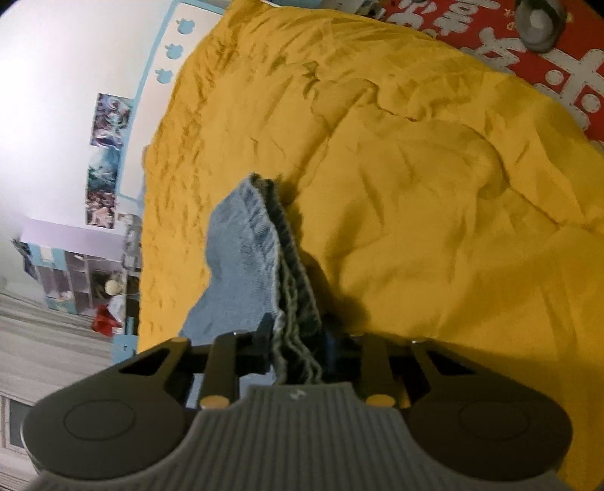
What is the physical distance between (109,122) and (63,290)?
1914 mm

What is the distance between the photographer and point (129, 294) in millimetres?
2283

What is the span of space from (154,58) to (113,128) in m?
0.597

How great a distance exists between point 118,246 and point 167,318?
1.845m

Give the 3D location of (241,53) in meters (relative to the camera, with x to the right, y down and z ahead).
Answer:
(-0.185, -0.618, 0.693)

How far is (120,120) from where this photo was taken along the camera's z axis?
1.479 metres

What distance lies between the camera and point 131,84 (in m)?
1.310

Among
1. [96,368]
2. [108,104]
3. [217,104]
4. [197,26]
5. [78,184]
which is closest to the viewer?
[217,104]

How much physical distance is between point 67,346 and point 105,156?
211.4 centimetres

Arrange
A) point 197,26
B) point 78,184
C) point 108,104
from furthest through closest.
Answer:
point 78,184 > point 108,104 > point 197,26

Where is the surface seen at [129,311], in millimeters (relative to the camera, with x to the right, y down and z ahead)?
(-1693, 553, 2379)

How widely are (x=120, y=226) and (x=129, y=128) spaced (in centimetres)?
100.5

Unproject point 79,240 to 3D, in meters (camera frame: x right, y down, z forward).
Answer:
(-1.984, -0.132, 1.950)

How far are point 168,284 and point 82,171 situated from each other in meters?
1.632

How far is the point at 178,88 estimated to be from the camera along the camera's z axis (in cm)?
111.4

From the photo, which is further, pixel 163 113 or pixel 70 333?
pixel 70 333

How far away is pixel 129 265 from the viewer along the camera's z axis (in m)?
2.005

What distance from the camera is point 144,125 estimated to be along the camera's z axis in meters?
1.540

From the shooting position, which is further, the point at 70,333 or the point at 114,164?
the point at 70,333

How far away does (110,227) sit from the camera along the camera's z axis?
7.052 ft

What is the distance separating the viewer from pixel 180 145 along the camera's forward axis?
108.9 cm

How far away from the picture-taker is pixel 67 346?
2.172 m
